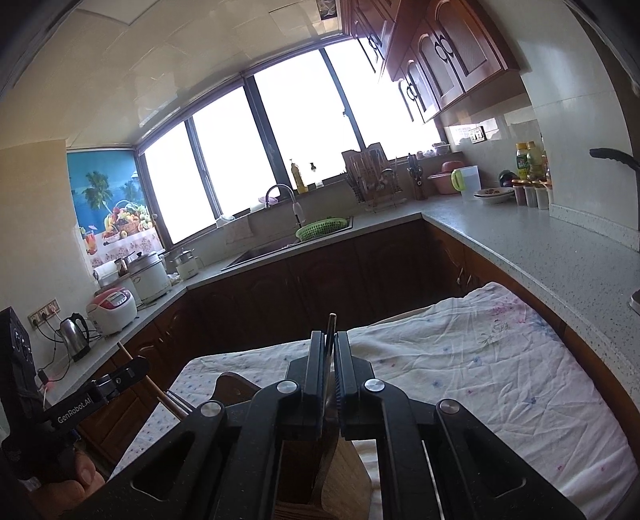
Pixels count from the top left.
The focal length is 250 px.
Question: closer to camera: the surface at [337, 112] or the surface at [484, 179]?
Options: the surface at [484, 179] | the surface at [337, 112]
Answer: the surface at [484, 179]

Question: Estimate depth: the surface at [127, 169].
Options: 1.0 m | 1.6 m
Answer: 1.6 m

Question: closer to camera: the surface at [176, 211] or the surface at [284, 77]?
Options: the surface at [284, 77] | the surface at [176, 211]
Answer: the surface at [284, 77]

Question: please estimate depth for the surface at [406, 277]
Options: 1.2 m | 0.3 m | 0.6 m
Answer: 1.2 m

